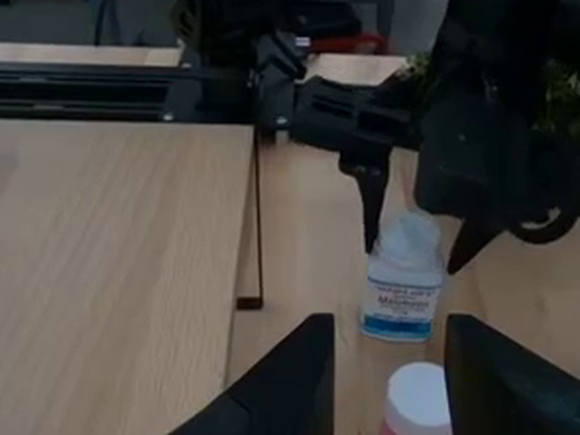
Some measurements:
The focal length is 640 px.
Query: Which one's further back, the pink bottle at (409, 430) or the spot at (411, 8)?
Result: spot at (411, 8)
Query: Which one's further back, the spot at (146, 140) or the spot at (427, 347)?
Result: spot at (427, 347)
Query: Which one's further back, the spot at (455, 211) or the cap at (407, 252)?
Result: cap at (407, 252)
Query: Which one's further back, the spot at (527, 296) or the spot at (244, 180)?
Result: spot at (527, 296)
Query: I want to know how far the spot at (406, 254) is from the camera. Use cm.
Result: 39.2
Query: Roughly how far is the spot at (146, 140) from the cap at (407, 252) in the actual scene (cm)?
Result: 16.8
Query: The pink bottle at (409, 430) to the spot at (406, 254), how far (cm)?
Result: 11.9
